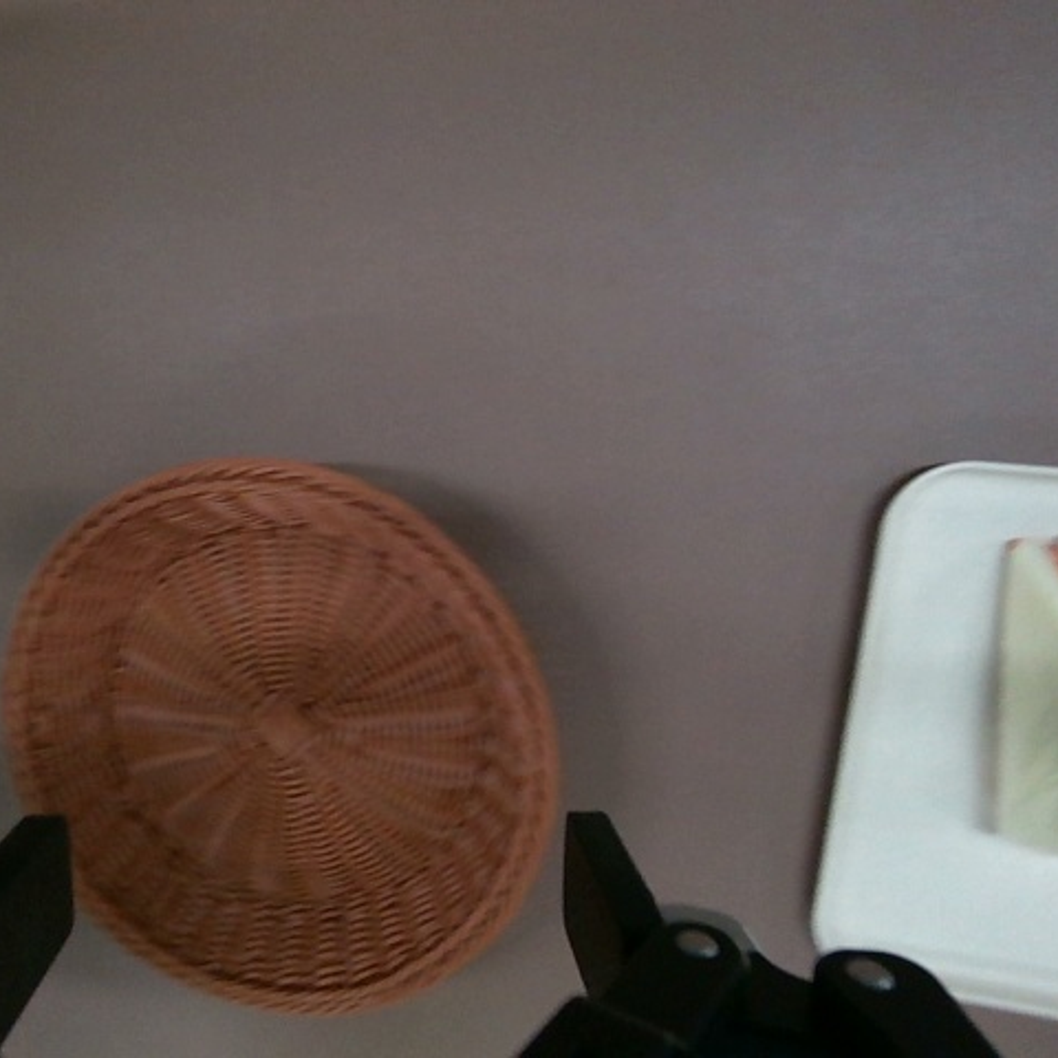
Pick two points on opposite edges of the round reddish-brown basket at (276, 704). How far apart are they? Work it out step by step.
True size ≈ 28.7 cm
Opposite edges: (144, 482), (422, 986)
Size in pixels = √((422 - 144)² + (986 - 482)²) = 576 px
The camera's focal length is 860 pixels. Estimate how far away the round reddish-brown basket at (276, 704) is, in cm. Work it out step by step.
Depth = focal length · true size / size in pixels = 860 · 28.7 / 576 = 42.9 cm
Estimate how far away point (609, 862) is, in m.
0.125
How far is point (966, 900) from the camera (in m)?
0.419
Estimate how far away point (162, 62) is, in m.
0.428
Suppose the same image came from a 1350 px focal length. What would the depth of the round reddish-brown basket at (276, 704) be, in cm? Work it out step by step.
Depth = focal length · true size / size in pixels = 1350 · 28.7 / 576 = 67.3 cm
